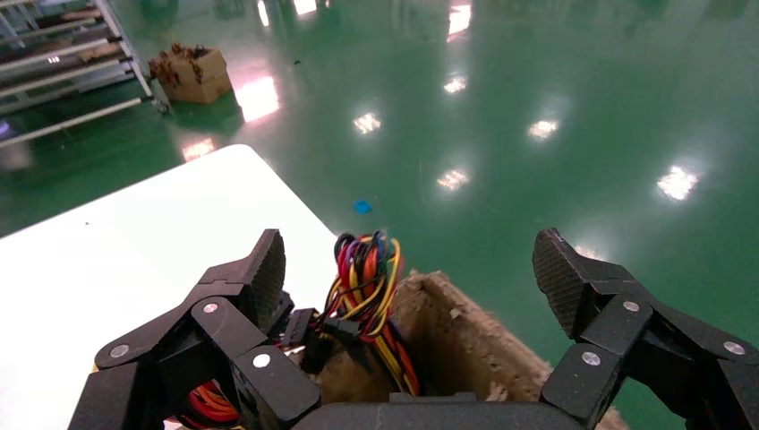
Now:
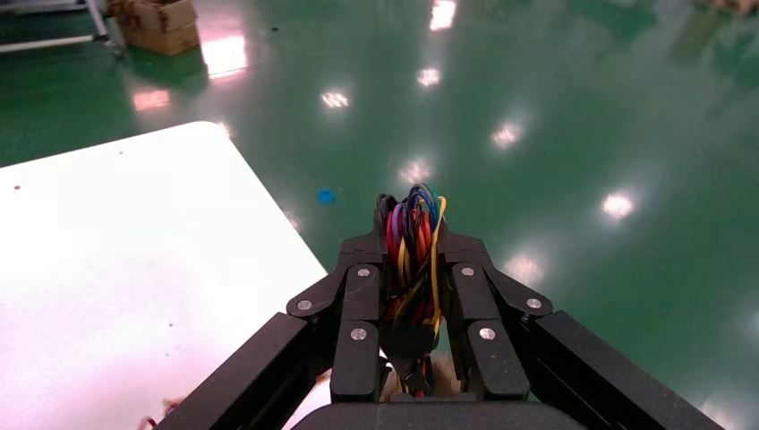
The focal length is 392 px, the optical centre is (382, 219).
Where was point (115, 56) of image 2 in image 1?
[161, 113]
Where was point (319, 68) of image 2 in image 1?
[346, 92]
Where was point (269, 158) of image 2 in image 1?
[307, 181]
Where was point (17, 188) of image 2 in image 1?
[87, 224]
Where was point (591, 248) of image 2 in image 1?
[649, 227]
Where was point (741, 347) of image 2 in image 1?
out of view
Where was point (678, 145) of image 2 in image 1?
[736, 106]
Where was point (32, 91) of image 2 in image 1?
[97, 154]
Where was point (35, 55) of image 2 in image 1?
[98, 124]
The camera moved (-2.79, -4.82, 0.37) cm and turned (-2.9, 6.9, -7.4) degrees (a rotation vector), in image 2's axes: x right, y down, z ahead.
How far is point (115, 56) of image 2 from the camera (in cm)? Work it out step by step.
In image 1: (161, 113)
Lens distortion: small
Corrected for the turn = (161, 113) rotated by (2.9, -6.9, 7.4) degrees = (108, 48)
Parallax in y = 48 - 56 = -8 px, too small to triangulate
Depth by eye ≈ 220.3 cm
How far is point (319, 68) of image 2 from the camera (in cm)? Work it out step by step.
In image 1: (346, 92)
Lens distortion: small
Corrected for the turn = (346, 92) rotated by (2.9, -6.9, 7.4) degrees = (315, 61)
Parallax in y = 61 - 68 = -7 px, too small to triangulate
Depth by eye ≈ 235.7 cm
